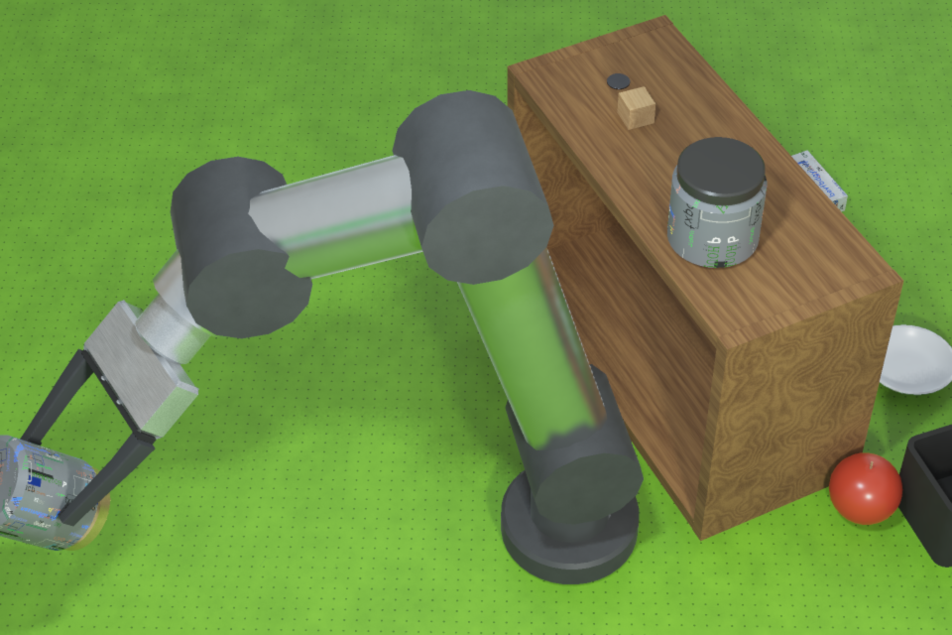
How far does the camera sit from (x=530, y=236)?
1.44m

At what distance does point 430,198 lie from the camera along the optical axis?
4.636 ft

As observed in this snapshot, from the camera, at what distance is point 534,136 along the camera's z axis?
1.97m

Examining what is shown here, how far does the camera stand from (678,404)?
76.88 inches

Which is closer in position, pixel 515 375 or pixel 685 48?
pixel 515 375

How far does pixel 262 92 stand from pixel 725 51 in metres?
0.61

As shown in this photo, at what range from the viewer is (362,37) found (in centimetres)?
240.8

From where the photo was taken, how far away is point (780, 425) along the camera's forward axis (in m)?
1.76

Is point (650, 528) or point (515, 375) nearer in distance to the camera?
point (515, 375)

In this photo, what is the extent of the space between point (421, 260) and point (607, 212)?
22.6 cm

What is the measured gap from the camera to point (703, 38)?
2.40 m

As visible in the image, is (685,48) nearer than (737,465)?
No

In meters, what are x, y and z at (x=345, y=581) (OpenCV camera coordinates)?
(-0.133, 0.269, 1.822)

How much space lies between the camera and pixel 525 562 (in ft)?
5.95

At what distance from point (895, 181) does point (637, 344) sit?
17.24 inches

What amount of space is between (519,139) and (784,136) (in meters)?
0.88

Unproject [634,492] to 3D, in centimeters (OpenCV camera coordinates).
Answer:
(15.3, 17.0, 173.8)
